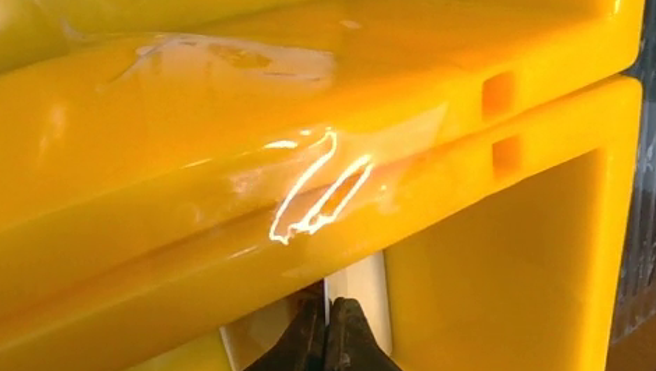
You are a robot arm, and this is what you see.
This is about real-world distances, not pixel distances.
Euclidean the point at <166, 154>–the point at <572, 332>	0.09 m.
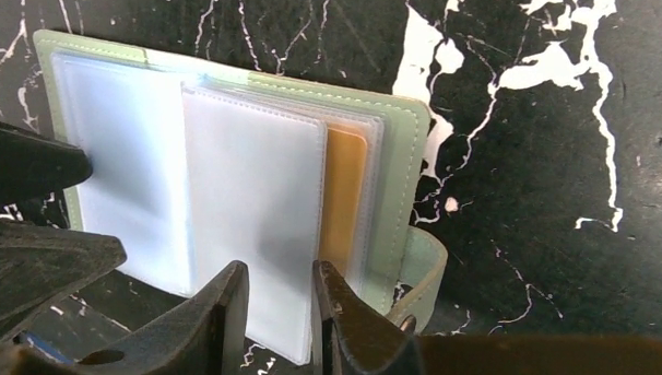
Euclidean the point at <281, 319>–the point at <16, 313>	0.09 m.
